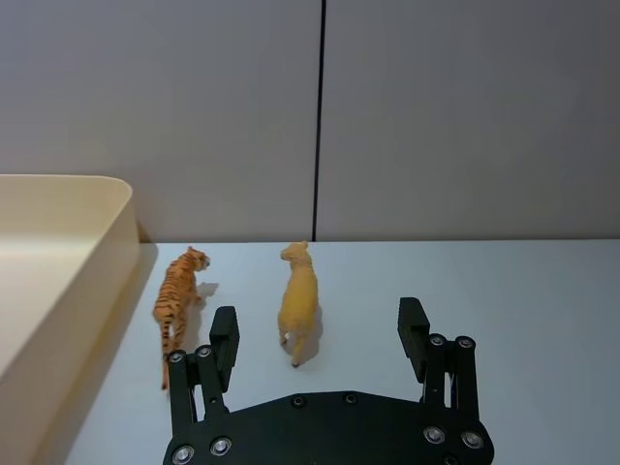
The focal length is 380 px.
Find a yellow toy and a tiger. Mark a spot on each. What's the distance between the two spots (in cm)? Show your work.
Yellow toy: at (299, 300), depth ≈ 28.7 cm
Tiger: at (179, 291), depth ≈ 30.0 cm
Gap across the image ≈ 9.5 cm
Depth gap = 30.0 - 28.7 = 1.3 cm
Distance = sqrt(gap across the image^2 + depth gap^2) = sqrt(9.5^2 + 1.3^2) = 9.6 cm
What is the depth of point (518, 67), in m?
0.340
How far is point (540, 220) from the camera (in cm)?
43.9
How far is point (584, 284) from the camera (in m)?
0.389
